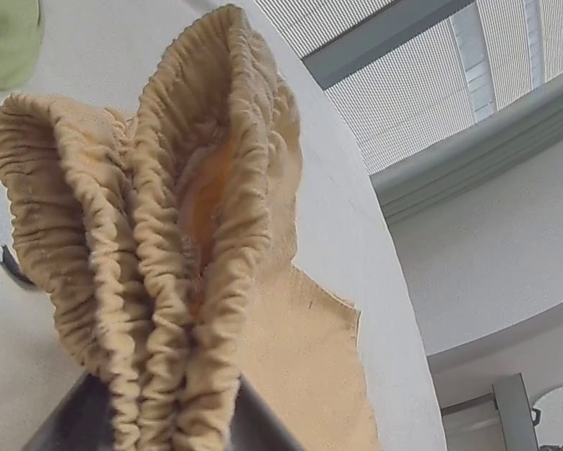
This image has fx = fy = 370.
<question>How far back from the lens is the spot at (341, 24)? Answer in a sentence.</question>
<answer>The depth of the spot at (341, 24) is 1.370 metres.</answer>
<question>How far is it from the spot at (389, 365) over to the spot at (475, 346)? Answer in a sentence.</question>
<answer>The spot at (475, 346) lies at a distance from the spot at (389, 365) of about 1.678 metres.</answer>
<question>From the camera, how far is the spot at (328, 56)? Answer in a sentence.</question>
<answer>The camera sees the spot at (328, 56) at a depth of 1.433 metres.</answer>
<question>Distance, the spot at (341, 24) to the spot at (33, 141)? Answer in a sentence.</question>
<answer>The 3D distance between the spot at (341, 24) and the spot at (33, 141) comes to 1.538 metres.</answer>
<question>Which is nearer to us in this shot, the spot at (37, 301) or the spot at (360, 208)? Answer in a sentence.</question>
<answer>Comparing the spot at (37, 301) with the spot at (360, 208), the nearer to the camera is the spot at (37, 301).</answer>
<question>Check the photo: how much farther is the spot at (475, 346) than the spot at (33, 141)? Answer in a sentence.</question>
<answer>The additional distance from the camera to the spot at (475, 346), beyond the spot at (33, 141), is 1.954 metres.</answer>
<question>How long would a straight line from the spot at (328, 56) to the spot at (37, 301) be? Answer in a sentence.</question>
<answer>The Euclidean distance from the spot at (328, 56) to the spot at (37, 301) measures 1.504 metres.</answer>
